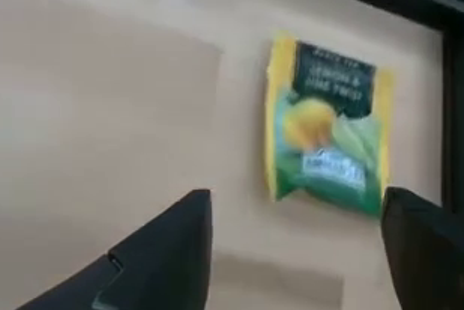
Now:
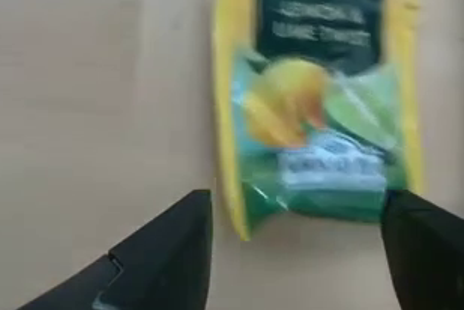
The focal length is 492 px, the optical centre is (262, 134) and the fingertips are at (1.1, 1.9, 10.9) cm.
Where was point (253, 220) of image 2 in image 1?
[280, 191]
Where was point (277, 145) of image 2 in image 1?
[300, 149]
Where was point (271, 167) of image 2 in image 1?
[295, 161]
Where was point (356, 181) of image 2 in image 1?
[348, 180]
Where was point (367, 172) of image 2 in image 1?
[354, 177]
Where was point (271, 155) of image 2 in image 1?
[296, 155]
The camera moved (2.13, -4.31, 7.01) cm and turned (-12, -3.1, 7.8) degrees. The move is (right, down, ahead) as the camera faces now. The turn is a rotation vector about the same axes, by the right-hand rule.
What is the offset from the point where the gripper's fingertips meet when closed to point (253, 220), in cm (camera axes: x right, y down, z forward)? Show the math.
Match in image 1: (280, 191)
Lens distortion: small
With the camera's turn undone = (280, 191) rotated by (12, 3.1, -7.8) degrees = (307, 83)
Parallax in y = 83 - 220 = -137 px
Pixels from centre = 83 - 134 = -51 px
Depth = (focal length * move down - pixels from centre * move ahead) / parallax = (492 * (-4.31) - (-51) * 7.01) / (-137) = (-2120.52 - (-357.51)) / (-137) = -1763.01 / (-137) = 12.9 cm
Right of the camera = (x - centre x) * depth / focal length = (253 - 262) * 12.9 / 492 = -0.2 cm
Down from the camera = (y - centre y) * depth / focal length = (220 - 134) * 12.9 / 492 = 2.3 cm
From the fingertips = (right, down, depth) - fingertips = (-0.2, 2.3, 12.9) - (1.1, 1.9, 10.9) = (-1.3, 0.4, 2.0) cm
If I closed now, would that point be between the fingertips? no
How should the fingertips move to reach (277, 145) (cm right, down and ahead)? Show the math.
Match in image 1: (300, 149)
Lens distortion: small
With the camera's turn undone = (300, 149) rotated by (12, 3.1, -7.8) degrees = (322, 38)
Parallax in y = 38 - 145 = -107 px
Pixels from centre = 38 - 134 = -96 px
Depth = (focal length * move down - pixels from centre * move ahead) / parallax = (492 * (-4.31) - (-96) * 7.01) / (-107) = (-2120.52 - (-672.96)) / (-107) = -1447.56 / (-107) = 13.5 cm
Right of the camera = (x - centre x) * depth / focal length = (277 - 262) * 13.5 / 492 = 0.4 cm
Down from the camera = (y - centre y) * depth / focal length = (145 - 134) * 13.5 / 492 = 0.3 cm
From the fingertips = (right, down, depth) - fingertips = (0.4, 0.3, 13.5) - (1.1, 1.9, 10.9) = (-0.7, -1.6, 2.6) cm
If I closed now, would that point be between the fingertips? no
